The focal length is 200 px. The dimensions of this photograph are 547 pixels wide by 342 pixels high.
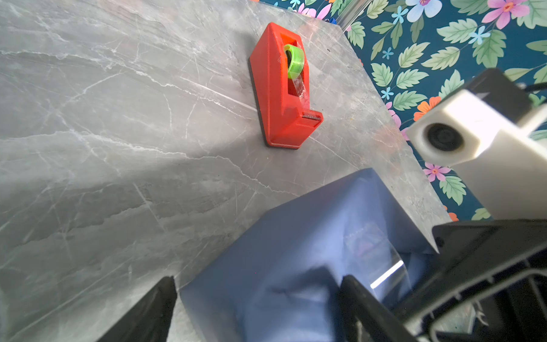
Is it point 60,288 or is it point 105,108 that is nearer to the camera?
point 60,288

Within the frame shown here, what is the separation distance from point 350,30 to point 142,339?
818 millimetres

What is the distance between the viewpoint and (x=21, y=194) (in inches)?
5.30

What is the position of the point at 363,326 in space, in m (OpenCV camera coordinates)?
(0.034, 0.056, 0.080)

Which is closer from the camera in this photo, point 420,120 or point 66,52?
point 420,120

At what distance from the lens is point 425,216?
0.481 m

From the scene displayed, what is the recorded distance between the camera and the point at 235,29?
1.124 ft

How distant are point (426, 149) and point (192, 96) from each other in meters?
0.241

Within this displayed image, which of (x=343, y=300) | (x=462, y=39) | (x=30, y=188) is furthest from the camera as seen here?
(x=462, y=39)

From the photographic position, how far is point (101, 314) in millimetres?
138

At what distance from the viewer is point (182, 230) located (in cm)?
18.8

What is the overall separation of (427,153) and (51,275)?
10.60 inches

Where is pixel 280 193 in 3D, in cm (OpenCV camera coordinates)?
(0.7, 2.8, 27.0)

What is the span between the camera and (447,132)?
0.127m

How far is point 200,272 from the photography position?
18.3cm

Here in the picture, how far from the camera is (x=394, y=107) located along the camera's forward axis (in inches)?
25.11

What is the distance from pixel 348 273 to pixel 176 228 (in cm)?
15.4

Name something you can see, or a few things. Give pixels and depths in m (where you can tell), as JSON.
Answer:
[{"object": "clear tape strip", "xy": [373, 249]}, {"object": "paper", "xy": [295, 239]}, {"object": "red tape dispenser", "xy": [283, 89], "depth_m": 0.265}]
